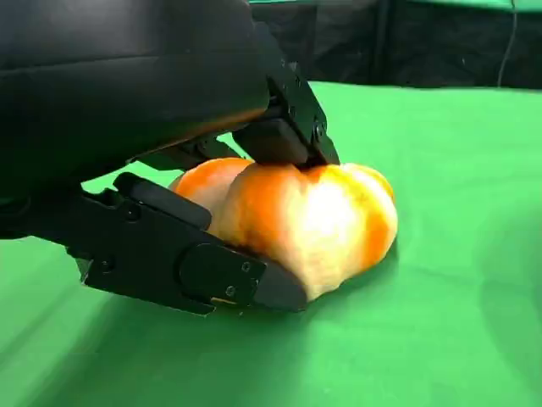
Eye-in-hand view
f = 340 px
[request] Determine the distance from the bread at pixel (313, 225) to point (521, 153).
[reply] 21.9cm
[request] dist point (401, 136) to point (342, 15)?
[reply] 52.8cm
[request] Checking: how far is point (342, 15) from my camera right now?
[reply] 68.9cm
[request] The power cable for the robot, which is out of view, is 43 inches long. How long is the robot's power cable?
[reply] The robot's power cable is 43 inches long.
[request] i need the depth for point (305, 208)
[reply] 12.2cm
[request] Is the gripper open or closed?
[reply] The gripper is closed around an object.
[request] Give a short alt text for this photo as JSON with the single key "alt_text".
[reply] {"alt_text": "Black robot gripper holding a rounded, bread-like object with orange-brown and pale areas over a green surface"}
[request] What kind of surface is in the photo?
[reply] It is a bright green surface with a dark area behind it.
